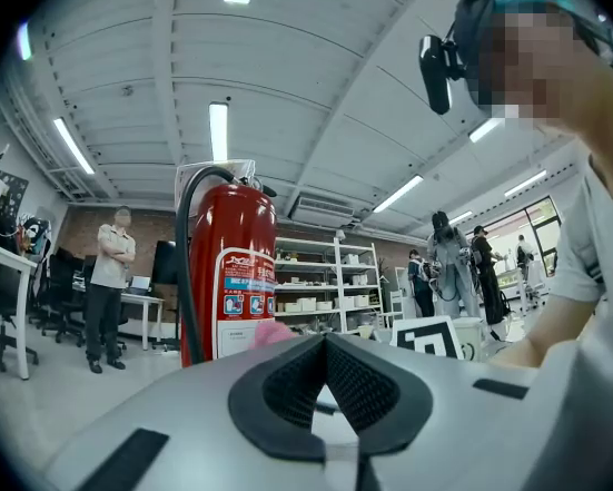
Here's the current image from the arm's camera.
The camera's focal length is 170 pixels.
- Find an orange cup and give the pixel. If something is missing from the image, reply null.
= null
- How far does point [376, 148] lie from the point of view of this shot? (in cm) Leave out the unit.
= 240
